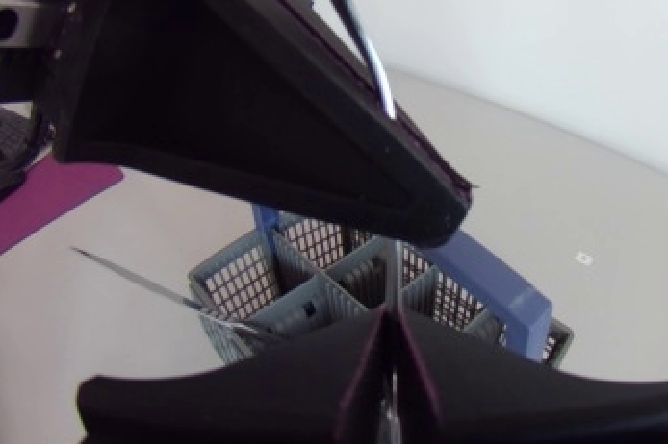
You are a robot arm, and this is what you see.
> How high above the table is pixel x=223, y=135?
Roughly 0.294 m.
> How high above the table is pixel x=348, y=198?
Roughly 0.283 m.
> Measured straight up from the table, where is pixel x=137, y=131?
Roughly 0.296 m.
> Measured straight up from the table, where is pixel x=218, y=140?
Roughly 0.293 m.
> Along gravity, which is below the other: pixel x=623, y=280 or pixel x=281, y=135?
Pixel x=623, y=280.
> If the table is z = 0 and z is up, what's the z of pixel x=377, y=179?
Roughly 0.286 m.
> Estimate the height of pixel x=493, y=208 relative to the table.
Roughly 0.000 m.
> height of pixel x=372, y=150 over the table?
Roughly 0.292 m.
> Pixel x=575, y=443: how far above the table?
Roughly 0.288 m.
